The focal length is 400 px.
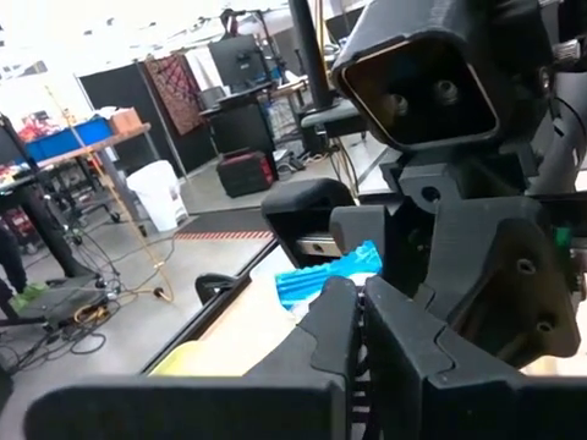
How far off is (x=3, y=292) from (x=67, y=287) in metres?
0.398

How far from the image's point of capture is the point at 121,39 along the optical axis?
4910 millimetres

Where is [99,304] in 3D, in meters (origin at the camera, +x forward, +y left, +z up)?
(2.910, 1.371, -0.605)

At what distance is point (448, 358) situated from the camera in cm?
6.1

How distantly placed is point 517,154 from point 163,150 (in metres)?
5.460

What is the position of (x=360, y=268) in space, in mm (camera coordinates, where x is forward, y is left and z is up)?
(118, -20, -15)

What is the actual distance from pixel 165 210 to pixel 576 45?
417.3cm

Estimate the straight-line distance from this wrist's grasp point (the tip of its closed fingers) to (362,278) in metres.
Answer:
0.004

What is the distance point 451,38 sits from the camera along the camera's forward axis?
0.341 ft

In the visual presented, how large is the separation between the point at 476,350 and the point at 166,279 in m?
3.091

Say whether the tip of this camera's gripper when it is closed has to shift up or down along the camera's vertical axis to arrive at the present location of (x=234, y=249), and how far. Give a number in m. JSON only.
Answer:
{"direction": "down", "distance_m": 0.211}

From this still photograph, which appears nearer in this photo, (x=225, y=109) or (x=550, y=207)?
(x=550, y=207)

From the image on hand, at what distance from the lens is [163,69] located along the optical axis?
519.0 centimetres

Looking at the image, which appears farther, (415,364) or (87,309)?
(87,309)

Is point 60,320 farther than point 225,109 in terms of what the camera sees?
No

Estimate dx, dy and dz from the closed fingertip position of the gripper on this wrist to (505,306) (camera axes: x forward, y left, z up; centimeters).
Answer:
(0.8, -4.6, -0.6)

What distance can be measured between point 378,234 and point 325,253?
4.8 cm

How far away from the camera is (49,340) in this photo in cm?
271.1

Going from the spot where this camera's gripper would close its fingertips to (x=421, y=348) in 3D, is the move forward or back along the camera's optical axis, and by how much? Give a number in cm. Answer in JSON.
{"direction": "back", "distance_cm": 4.4}

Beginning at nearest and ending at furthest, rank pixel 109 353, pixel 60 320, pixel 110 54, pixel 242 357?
pixel 242 357, pixel 109 353, pixel 60 320, pixel 110 54

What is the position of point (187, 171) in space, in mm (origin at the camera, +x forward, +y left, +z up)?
(5586, 1442, 664)

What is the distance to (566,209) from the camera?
4.28 inches

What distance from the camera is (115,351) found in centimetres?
229.6

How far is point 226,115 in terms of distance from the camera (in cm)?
437.1

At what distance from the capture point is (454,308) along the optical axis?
0.330 feet

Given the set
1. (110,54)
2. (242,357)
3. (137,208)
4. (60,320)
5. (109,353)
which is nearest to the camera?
(242,357)

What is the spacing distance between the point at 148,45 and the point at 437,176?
570.5 cm
